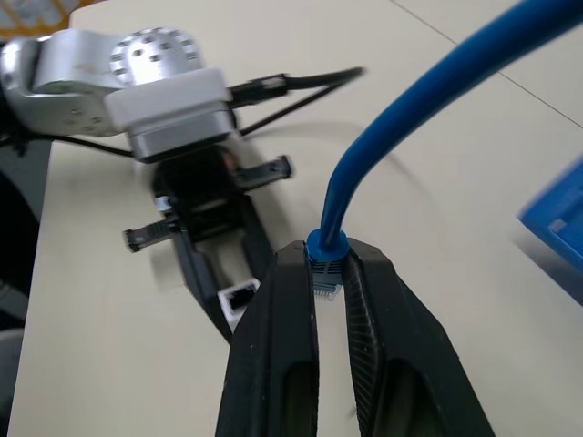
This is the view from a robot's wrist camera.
Q: Judging from the image, how far is the spot at pixel (x=535, y=36) from the plug seen at (x=326, y=270)?
A: 2.5 inches
Q: The spot at pixel (x=221, y=116) farther than the plug seen at (x=326, y=270) by?
A: 3.2 inches
Q: Tell which is farther away: the spot at pixel (x=236, y=198) or the spot at pixel (x=535, y=36).
A: the spot at pixel (x=236, y=198)
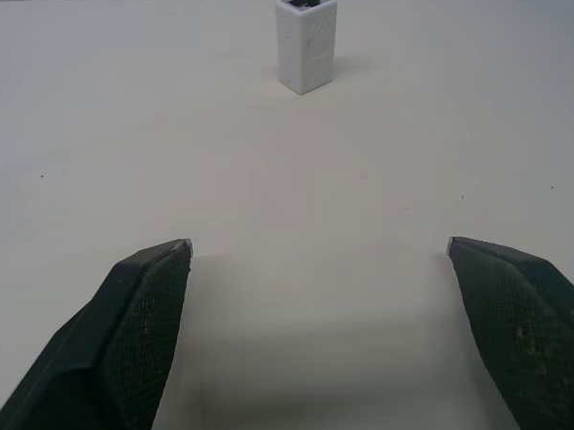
Q: Judging from the image, how far is the coupler seen at (x=307, y=42) from the spot at pixel (x=510, y=347)?
A: 5.8 inches
Q: The coupler seen at (x=307, y=42) farther than the spot at pixel (x=506, y=367) by?
A: 3.9 inches
Q: Tell which is farther away: the spot at pixel (x=326, y=271) or the spot at pixel (x=510, y=347).
A: the spot at pixel (x=326, y=271)
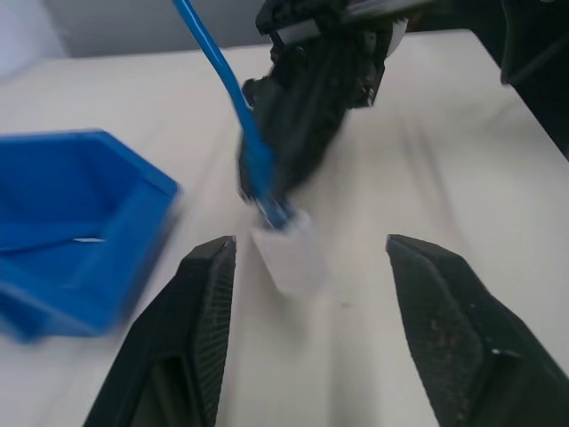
Q: Judging from the image, how far is the spot at pixel (x=500, y=318) from the spot at pixel (x=303, y=350)?
A: 5.6 inches
Q: Tell which is farther away: the spot at pixel (x=448, y=328) or the spot at pixel (x=303, y=350).
A: the spot at pixel (x=303, y=350)
